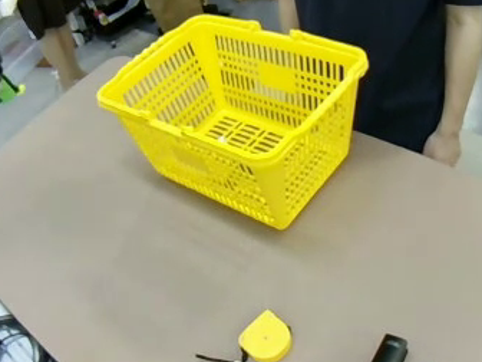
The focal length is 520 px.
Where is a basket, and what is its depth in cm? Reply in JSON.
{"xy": [238, 109], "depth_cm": 94.4}
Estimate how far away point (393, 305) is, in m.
0.66
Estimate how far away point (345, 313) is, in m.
0.67
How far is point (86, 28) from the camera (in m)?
3.14
